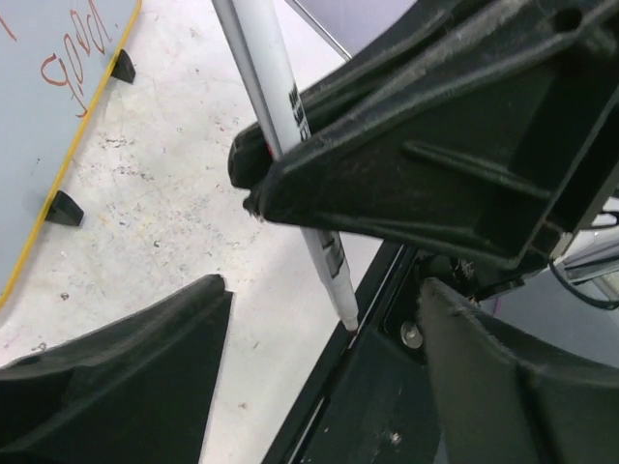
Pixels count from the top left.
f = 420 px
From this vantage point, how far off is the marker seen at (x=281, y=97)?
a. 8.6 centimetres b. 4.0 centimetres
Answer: a
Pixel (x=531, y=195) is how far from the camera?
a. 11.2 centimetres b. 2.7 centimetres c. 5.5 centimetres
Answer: a
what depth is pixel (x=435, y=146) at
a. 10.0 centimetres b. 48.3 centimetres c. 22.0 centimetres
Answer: a
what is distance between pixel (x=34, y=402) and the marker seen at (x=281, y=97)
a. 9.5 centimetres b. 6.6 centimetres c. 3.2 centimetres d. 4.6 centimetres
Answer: b
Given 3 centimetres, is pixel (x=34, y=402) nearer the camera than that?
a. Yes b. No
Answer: b
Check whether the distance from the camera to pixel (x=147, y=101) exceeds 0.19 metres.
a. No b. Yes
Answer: b
